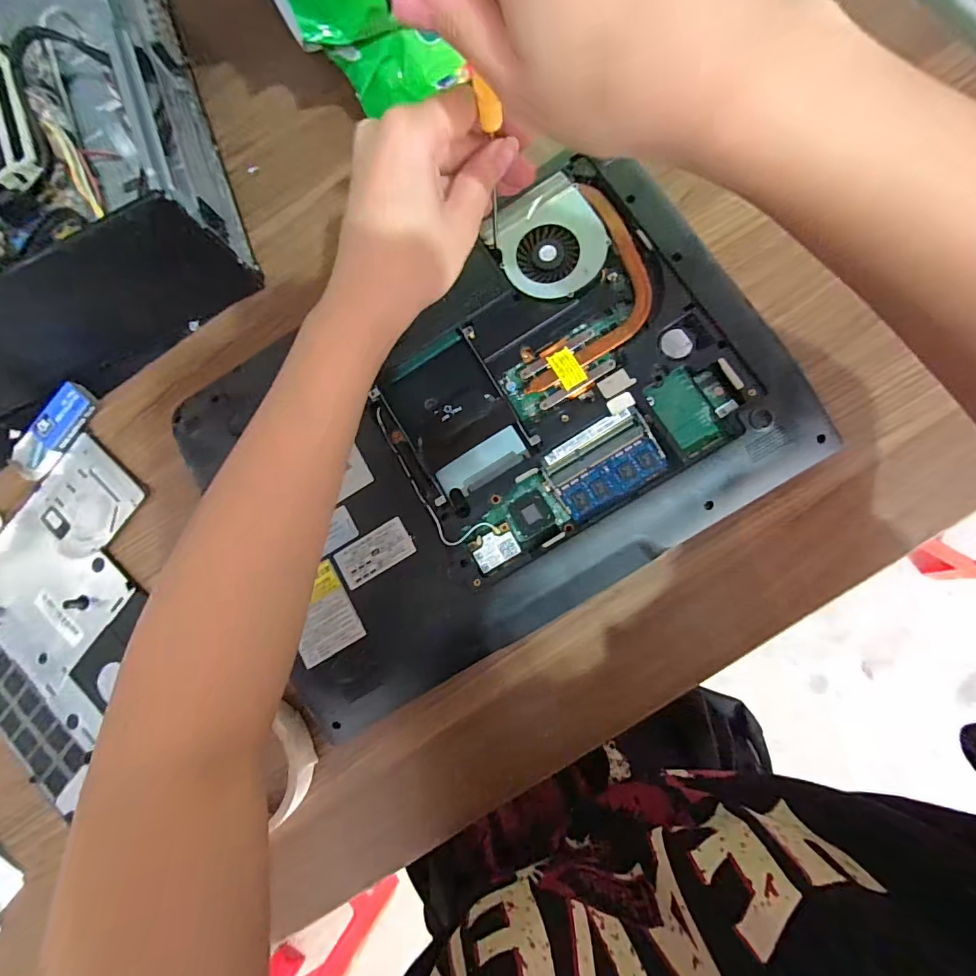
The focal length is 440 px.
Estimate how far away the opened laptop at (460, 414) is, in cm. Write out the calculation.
Edges: (292, 700), (812, 387)
Actual size ≈ 41.1 cm
Apparent size = √((812 - 292)² + (700 - 387)²) = 607 px
Depth = focal length × actual size / apparent size = 440 × 41.1 / 607 = 29.8 cm
